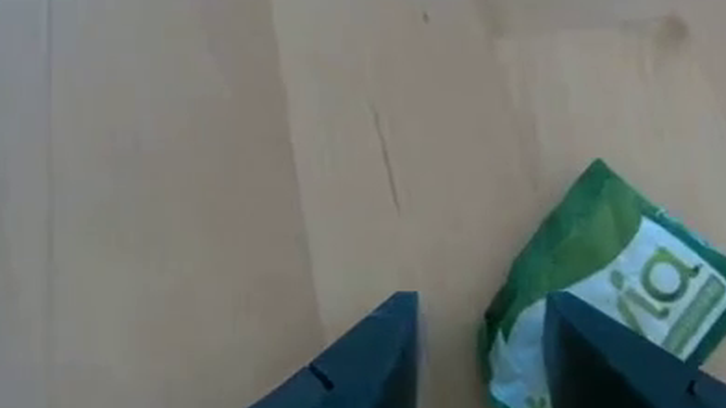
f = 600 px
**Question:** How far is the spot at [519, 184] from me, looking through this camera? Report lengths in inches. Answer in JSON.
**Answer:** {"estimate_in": 4}

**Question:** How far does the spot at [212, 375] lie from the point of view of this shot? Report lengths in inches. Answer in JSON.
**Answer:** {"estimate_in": 4}

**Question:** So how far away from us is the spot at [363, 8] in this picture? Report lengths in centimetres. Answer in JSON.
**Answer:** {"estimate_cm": 12}

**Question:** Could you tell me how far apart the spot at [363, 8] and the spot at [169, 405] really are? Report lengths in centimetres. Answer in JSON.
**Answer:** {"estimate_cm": 8}

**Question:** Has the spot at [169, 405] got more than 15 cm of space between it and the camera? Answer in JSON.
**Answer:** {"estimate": false}

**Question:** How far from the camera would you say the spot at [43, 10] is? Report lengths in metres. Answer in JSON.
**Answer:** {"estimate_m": 0.12}

